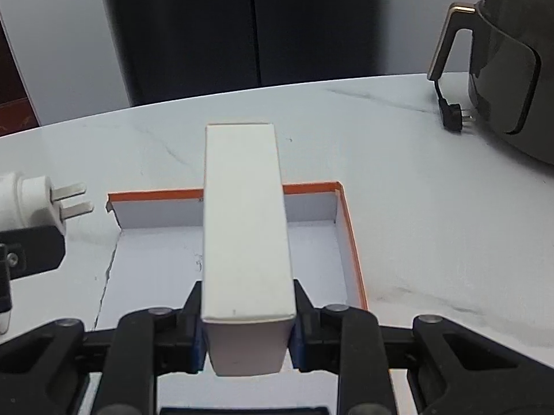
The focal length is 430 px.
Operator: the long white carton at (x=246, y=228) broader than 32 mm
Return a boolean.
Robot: false
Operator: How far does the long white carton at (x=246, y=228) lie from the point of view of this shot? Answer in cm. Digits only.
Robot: 11.3
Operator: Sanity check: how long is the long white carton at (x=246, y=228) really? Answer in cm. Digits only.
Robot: 7.9
